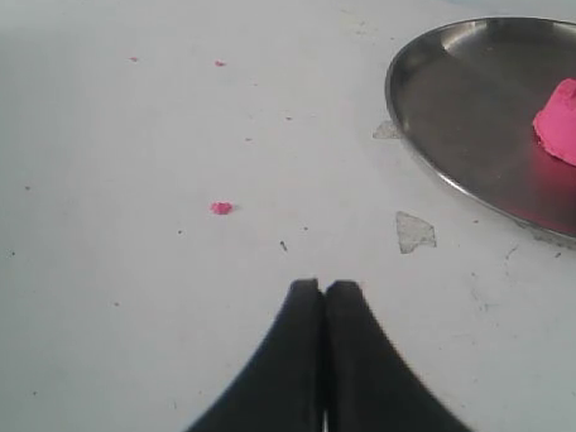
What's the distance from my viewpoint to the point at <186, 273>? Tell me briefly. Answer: The point at <186, 273> appears at a camera distance of 31.0 centimeters.
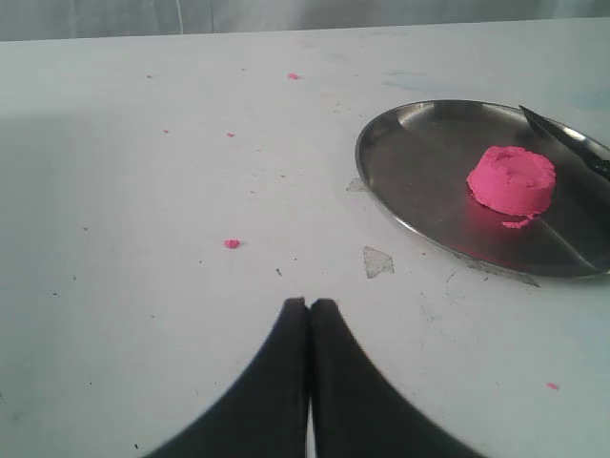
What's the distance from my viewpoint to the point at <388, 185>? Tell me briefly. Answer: The point at <388, 185> appears at a camera distance of 41.2 centimeters.
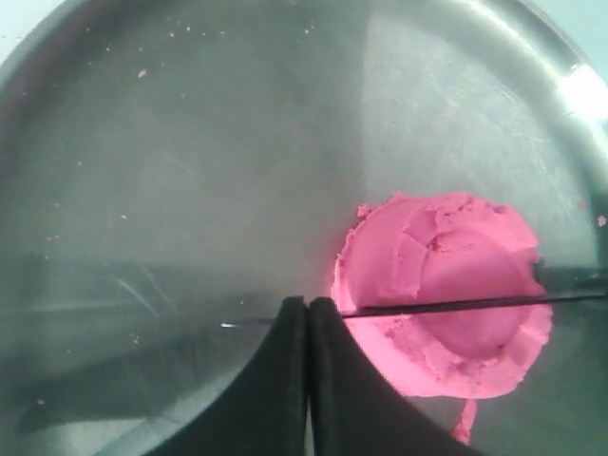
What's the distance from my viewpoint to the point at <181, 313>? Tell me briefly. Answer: The point at <181, 313> appears at a camera distance of 15.0 centimeters.
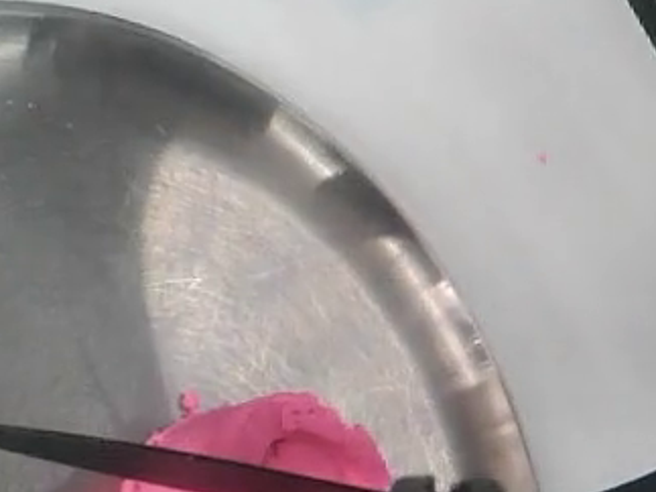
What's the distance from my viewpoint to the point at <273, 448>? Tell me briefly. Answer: The point at <273, 448> appears at a camera distance of 24.3 centimeters.
